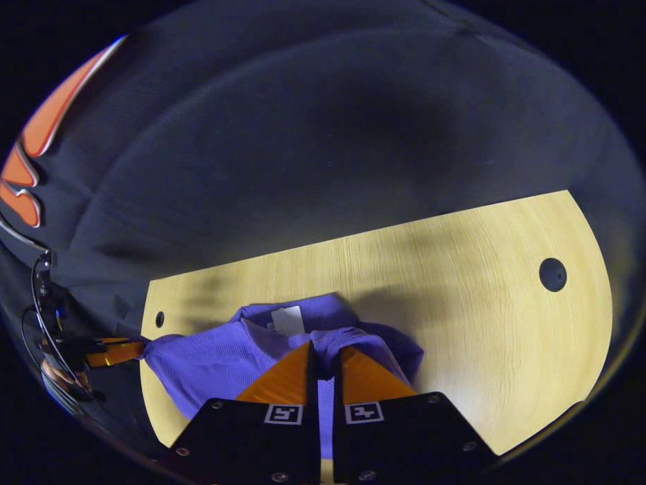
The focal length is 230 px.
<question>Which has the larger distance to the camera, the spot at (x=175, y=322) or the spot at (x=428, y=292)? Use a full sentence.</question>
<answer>Given the spot at (x=175, y=322) and the spot at (x=428, y=292), the farther one from the lens is the spot at (x=175, y=322).</answer>
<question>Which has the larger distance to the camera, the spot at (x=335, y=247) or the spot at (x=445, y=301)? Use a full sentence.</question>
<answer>Given the spot at (x=335, y=247) and the spot at (x=445, y=301), the farther one from the lens is the spot at (x=335, y=247).</answer>
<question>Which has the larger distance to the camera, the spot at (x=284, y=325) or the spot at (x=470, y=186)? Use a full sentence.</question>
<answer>Given the spot at (x=284, y=325) and the spot at (x=470, y=186), the farther one from the lens is the spot at (x=284, y=325).</answer>
